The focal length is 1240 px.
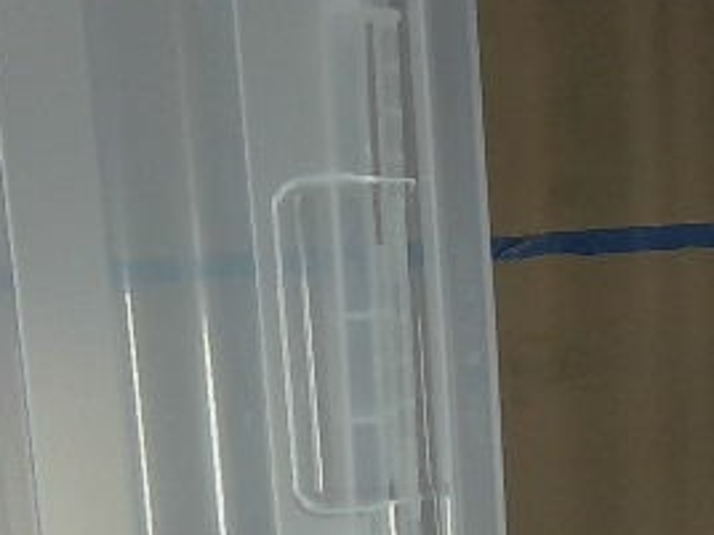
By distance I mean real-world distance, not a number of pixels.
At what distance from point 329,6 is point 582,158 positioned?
192mm

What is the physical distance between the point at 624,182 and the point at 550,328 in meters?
0.065

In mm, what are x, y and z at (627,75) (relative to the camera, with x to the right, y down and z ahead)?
(106, -75, 492)

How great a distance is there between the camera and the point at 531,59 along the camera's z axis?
49.4 centimetres

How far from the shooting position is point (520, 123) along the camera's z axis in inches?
19.53

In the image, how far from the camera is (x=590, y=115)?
0.493 m

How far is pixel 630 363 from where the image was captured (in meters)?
0.495

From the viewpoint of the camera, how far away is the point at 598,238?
494 millimetres

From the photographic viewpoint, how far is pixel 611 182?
49.3 cm

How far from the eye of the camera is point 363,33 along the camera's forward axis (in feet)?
1.079

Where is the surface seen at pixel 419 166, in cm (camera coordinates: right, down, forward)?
(1.6, -2.6, 32.3)

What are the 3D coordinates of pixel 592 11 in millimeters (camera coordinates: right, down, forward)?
(92, -99, 491)

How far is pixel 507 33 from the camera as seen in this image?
0.494 meters

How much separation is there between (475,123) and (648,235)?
7.64 inches

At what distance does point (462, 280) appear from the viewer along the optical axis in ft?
1.058
